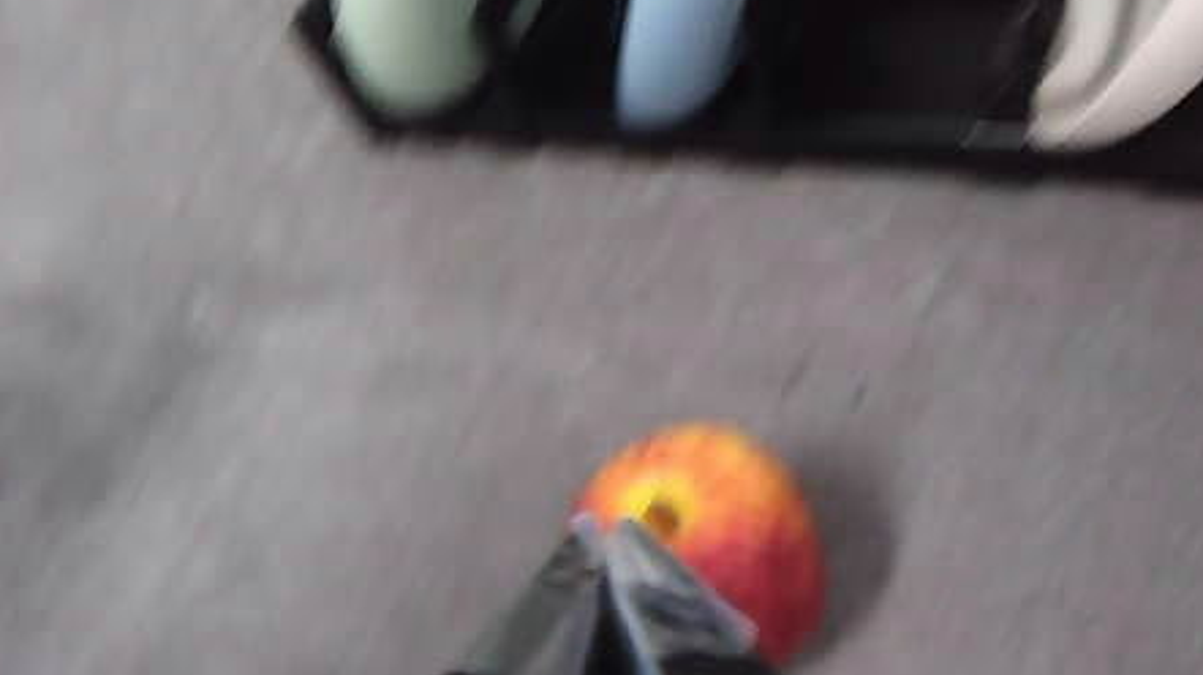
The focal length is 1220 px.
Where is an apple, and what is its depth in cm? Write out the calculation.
Pixel: (709, 523)
Edges: (629, 446), (826, 600)
Size in the image = sqrt((826 - 629)**2 + (600 - 446)**2) = 250 px
True size ~ 7.2 cm
Depth = focal length * true size / size in the image = 1220 * 7.2 / 250 = 35.1 cm
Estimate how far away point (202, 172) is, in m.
0.653
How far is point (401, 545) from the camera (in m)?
0.451
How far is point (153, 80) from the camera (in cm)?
73.2
